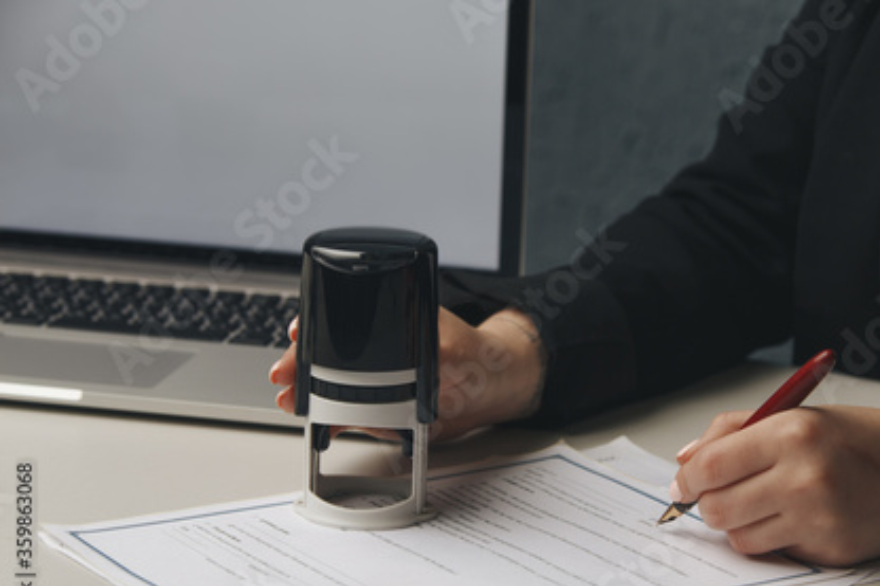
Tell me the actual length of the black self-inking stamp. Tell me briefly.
The actual length of the black self-inking stamp is close to 10.2 centimetres.
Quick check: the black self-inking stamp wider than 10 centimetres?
no
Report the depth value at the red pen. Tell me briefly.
The camera sees the red pen at a depth of 61.4 centimetres.
